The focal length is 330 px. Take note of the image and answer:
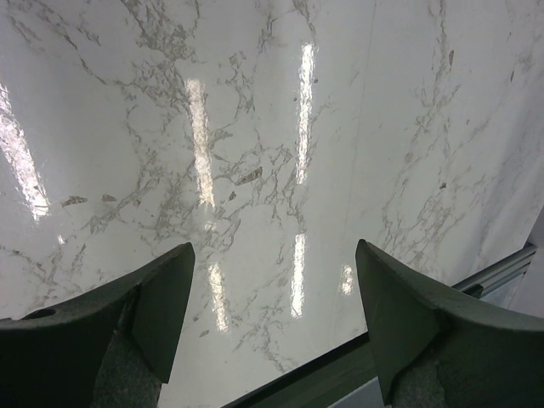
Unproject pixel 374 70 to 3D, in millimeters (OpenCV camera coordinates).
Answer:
(85, -117, 289)

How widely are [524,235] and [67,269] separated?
0.783m

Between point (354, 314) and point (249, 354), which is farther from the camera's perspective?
point (354, 314)

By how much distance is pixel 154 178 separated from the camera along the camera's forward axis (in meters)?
0.235

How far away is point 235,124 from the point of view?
0.247m

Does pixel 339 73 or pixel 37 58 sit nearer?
pixel 37 58

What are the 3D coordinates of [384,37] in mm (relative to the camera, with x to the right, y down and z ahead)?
(91, -141, 279)

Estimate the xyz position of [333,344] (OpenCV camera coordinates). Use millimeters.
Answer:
(81, 199, 473)

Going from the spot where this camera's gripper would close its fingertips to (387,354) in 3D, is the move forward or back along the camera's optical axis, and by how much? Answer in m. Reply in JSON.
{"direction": "back", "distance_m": 0.043}

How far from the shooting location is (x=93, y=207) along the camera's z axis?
222 mm

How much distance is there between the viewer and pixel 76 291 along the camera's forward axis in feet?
0.796

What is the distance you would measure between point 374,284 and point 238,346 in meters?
0.288

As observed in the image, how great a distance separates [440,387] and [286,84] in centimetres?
22.6

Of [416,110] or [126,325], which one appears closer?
[126,325]

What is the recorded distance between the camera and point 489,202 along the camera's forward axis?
0.519m

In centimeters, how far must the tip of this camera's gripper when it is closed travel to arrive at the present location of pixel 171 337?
5.6

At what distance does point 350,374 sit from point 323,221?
332mm

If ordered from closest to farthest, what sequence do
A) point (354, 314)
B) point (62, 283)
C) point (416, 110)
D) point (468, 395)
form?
point (468, 395) < point (62, 283) < point (416, 110) < point (354, 314)

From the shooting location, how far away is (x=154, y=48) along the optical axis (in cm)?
19.9

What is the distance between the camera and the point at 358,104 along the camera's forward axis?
297 millimetres

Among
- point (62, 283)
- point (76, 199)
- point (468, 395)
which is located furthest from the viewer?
point (62, 283)

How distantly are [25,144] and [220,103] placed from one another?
119 millimetres

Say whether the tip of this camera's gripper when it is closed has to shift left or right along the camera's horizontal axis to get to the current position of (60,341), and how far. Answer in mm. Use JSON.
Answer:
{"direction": "left", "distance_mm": 36}

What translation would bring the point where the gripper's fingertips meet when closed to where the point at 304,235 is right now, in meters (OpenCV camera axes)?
(0.030, 0.011, 0.189)

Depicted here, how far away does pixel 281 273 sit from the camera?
1.136 ft

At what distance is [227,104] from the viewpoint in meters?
0.237

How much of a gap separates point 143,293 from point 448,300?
7.9 centimetres
